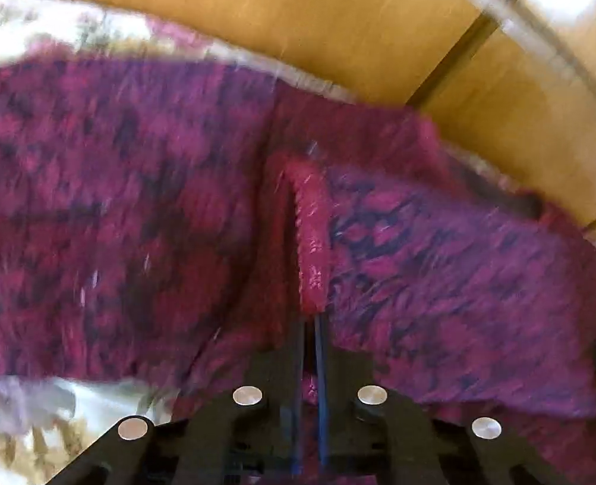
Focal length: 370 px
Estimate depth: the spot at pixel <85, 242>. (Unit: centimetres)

approximately 11.4 cm

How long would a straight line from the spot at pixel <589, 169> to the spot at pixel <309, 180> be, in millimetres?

approximately 384 mm

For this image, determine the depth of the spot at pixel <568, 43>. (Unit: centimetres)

approximately 21.1 cm

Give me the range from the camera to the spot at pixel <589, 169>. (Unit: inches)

approximately 12.6 in

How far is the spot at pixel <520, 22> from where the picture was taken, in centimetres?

approximately 21.0 cm

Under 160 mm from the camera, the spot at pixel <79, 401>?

yep

